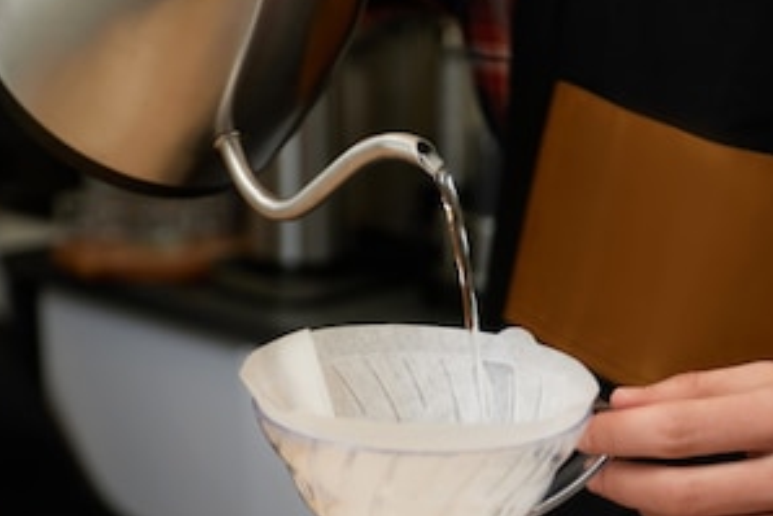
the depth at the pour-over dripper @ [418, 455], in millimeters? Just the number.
749

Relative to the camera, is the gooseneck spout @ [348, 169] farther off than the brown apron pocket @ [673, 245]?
Nope.

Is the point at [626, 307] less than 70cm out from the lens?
Nope.

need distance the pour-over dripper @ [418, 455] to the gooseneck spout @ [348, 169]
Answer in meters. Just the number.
0.133

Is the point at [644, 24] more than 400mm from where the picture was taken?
Yep.

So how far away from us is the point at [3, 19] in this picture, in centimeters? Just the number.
89.5

